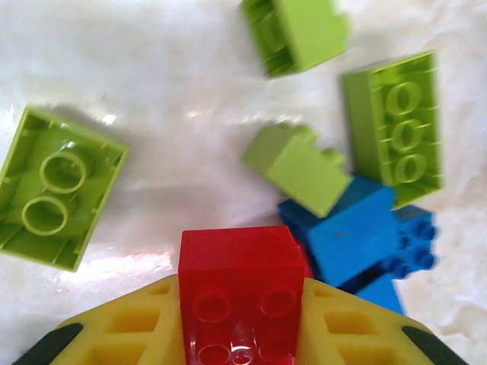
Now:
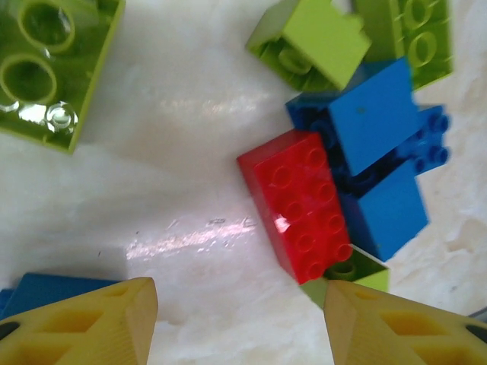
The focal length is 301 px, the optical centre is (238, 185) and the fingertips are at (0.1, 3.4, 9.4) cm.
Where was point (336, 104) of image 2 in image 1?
[315, 231]
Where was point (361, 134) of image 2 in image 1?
[339, 254]
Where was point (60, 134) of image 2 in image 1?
[67, 255]
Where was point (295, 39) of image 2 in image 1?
[278, 180]
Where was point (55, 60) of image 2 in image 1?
[67, 198]
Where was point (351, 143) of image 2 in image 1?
[328, 262]
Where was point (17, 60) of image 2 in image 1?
[36, 201]
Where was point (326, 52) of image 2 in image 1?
[306, 189]
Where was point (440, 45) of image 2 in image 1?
[431, 163]
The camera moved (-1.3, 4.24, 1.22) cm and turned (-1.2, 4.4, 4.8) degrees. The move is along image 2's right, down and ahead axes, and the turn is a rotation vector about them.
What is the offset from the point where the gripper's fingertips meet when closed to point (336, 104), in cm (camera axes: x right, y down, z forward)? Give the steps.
Match in image 1: (315, 231)
Lens distortion: small
Without the rotation = (315, 231) rotated by (1.2, -4.4, -4.8) degrees = (294, 218)
Shift in y = 218 - 104 = 114 px
Pixels from centre = 218 - 185 = 33 px
Depth = (focal length · move down - pixels from centre · move ahead) / shift = (301 · 4.24 - 33 · 1.22) / 114 = (1276.24 - 40.26) / 114 = 1235.98 / 114 = 10.8 cm
Right of the camera = (x - centre x) · depth / focal length = (336 - 238) · 10.8 / 301 = 3.5 cm
Down from the camera = (y - centre y) · depth / focal length = (104 - 185) · 10.8 / 301 = -2.9 cm
Offset = (right, down, depth) - fingertips = (3.5, -2.9, 10.8) - (0.1, 3.4, 9.4) = (3.4, -6.3, 1.4) cm
Between the fingers? no
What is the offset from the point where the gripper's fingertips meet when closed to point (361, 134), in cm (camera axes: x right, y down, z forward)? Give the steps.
Match in image 1: (339, 254)
Lens distortion: small
Without the rotation = (339, 254) rotated by (1.2, -4.4, -4.8) degrees = (318, 238)
Shift in y = 238 - 134 = 104 px
Pixels from centre = 238 - 185 = 53 px
Depth = (focal length · move down - pixels from centre · move ahead) / shift = (301 · 4.24 - 53 · 1.22) / 104 = (1276.24 - 64.66) / 104 = 1211.58 / 104 = 11.6 cm
Right of the camera = (x - centre x) · depth / focal length = (361 - 238) · 11.6 / 301 = 4.7 cm
Down from the camera = (y - centre y) · depth / focal length = (134 - 185) · 11.6 / 301 = -2.0 cm
Offset = (right, down, depth) - fingertips = (4.7, -2.0, 11.6) - (0.1, 3.4, 9.4) = (4.6, -5.4, 2.2) cm
Between the fingers? no
